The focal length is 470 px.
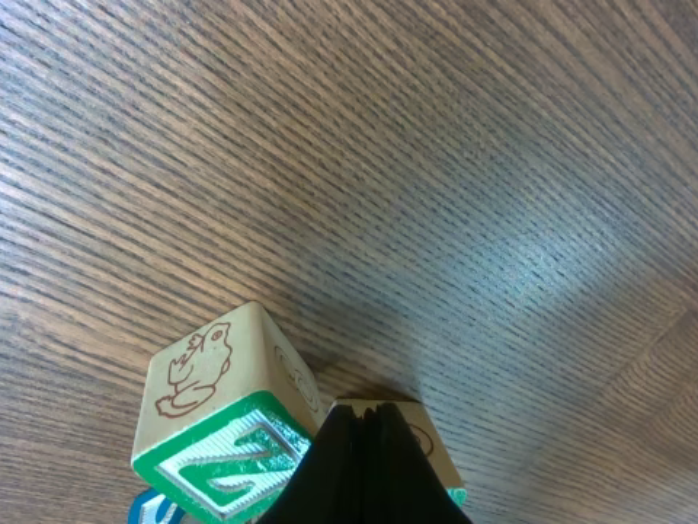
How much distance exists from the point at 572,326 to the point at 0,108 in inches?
5.89

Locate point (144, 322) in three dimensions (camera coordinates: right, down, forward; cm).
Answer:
(-4.7, 1.4, 11.0)

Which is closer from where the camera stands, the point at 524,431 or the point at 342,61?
the point at 342,61

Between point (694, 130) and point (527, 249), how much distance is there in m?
0.05

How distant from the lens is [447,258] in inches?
4.73

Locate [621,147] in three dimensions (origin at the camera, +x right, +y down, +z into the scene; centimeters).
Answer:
(6.9, -2.9, 11.7)

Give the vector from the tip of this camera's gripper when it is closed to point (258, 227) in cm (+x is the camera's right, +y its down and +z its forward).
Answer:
(-2.3, -4.1, 1.0)

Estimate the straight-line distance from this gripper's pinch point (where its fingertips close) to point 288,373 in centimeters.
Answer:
2.1

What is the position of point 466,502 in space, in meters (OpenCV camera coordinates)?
(0.044, 0.090, 0.174)

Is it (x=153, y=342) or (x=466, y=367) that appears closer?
(x=153, y=342)

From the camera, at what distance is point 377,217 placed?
110mm

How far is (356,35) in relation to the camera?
91 millimetres

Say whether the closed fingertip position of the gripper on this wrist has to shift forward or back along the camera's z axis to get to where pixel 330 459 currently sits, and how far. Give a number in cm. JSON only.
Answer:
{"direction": "back", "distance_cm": 2.5}

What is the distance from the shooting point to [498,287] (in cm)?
12.8

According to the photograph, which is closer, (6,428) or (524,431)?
(6,428)

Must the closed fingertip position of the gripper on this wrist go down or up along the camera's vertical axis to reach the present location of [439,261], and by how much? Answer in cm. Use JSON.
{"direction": "up", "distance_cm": 3.4}

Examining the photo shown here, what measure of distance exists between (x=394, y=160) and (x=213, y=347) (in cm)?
5.7

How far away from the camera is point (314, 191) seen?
0.341 feet

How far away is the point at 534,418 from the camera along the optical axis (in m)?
0.16

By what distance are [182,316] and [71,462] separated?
0.173 ft

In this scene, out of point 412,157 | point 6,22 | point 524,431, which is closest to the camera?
point 6,22

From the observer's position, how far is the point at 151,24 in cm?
8.3

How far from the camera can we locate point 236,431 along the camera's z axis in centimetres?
9.0

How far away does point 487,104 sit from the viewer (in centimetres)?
10.4

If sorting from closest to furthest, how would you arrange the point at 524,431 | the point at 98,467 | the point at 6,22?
the point at 6,22, the point at 98,467, the point at 524,431

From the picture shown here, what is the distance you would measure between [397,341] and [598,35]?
3.45 inches
